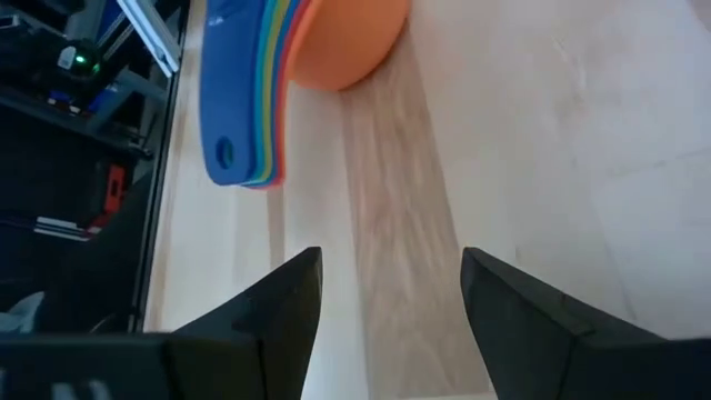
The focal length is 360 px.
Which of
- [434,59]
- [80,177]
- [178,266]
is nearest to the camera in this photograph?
[434,59]

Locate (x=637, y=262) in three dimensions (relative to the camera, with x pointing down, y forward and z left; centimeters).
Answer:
(1.6, 9.8, -7.6)

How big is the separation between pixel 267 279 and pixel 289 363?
0.019m

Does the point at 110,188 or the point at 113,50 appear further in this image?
the point at 110,188

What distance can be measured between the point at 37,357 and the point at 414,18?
186 mm

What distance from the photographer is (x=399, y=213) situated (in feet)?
0.489

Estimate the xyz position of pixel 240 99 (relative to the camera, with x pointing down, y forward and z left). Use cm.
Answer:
(-3.7, 12.6, 4.2)

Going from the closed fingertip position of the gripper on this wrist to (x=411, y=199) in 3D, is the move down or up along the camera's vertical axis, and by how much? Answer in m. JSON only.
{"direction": "up", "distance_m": 0.020}

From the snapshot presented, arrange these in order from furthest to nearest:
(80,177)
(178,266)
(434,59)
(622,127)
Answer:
1. (80,177)
2. (178,266)
3. (434,59)
4. (622,127)

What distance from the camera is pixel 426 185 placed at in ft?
0.477

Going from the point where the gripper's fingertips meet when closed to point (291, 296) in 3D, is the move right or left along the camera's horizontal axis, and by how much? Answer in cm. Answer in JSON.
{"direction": "left", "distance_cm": 2.5}

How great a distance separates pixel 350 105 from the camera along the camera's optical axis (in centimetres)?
18.5

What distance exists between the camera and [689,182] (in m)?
0.096

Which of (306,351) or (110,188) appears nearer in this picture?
(306,351)

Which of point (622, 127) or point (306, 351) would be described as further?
point (622, 127)

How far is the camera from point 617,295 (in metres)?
0.098

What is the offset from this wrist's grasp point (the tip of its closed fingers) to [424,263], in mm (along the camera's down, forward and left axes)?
(4, 27, -14)

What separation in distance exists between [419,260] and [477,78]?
0.076 meters

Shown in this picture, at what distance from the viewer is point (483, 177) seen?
131mm

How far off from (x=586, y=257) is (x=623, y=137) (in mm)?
38

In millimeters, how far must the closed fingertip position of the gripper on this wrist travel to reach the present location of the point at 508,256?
39

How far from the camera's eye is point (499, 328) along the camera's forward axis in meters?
0.083

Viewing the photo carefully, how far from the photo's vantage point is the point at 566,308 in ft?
0.224

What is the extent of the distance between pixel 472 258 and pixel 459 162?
5.2 cm

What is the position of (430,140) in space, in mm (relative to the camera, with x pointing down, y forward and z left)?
(-26, 150, -29)

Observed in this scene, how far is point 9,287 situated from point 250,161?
0.920 meters

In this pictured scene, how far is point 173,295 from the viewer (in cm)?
23.7
